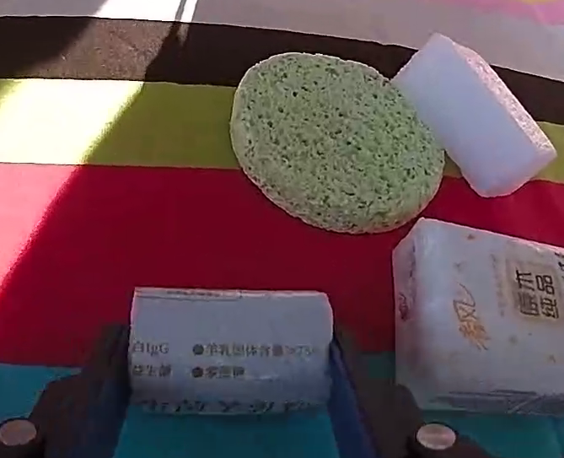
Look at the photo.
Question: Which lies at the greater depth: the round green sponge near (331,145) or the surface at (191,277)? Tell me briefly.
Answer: The round green sponge near (331,145), I'd say.

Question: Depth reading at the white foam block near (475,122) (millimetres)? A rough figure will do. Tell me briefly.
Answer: 171 millimeters, roughly.

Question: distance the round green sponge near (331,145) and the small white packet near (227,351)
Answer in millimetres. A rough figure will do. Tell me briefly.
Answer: approx 85 millimeters

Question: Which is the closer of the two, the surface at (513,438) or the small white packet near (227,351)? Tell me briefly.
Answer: The small white packet near (227,351) is in front.

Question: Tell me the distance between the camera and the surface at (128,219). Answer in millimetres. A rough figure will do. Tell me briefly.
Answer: It's about 148 millimeters away.

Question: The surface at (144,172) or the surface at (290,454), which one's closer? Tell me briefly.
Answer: That's the surface at (290,454).

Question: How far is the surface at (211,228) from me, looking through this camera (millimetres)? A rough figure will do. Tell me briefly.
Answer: Looks like 154 millimeters.

